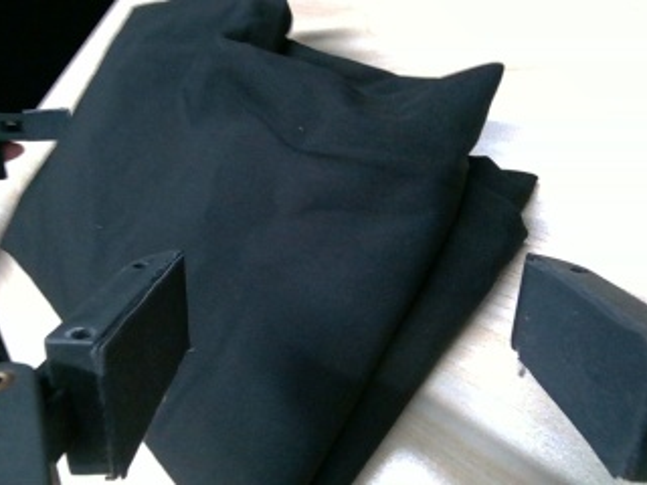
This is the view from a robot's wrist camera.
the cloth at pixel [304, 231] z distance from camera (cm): 12.7
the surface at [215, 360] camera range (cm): 13.3
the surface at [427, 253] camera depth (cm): 11.0
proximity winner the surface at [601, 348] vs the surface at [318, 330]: surface at [601, 348]
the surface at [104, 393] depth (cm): 6.3
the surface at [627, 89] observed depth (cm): 12.3
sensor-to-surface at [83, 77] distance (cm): 46.2
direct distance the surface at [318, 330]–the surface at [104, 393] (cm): 6.1
